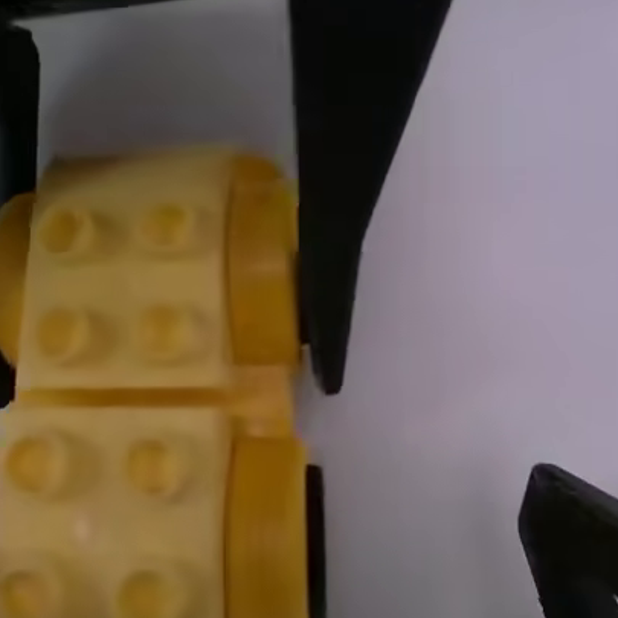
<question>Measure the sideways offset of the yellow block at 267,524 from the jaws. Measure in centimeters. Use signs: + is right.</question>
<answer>0.5</answer>
